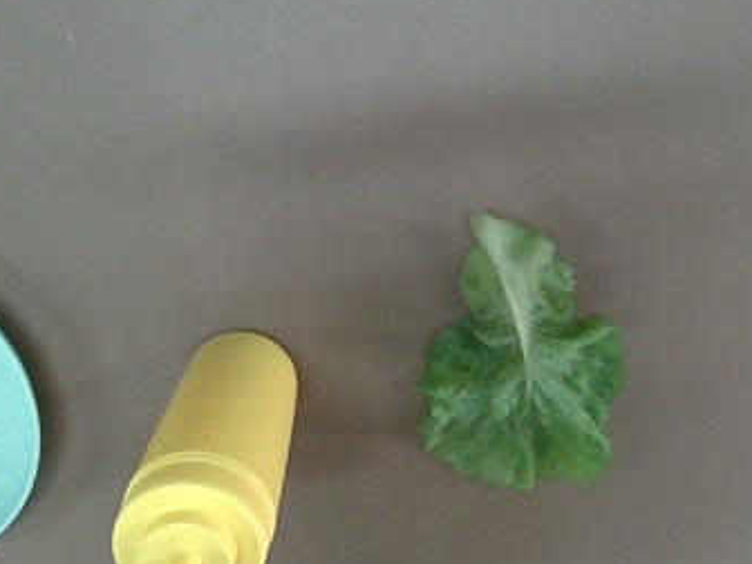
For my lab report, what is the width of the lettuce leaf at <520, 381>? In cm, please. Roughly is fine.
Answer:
About 11cm
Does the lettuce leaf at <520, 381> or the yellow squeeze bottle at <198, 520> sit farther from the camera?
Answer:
The lettuce leaf
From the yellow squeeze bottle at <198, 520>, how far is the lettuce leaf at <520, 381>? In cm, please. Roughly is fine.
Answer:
About 21cm
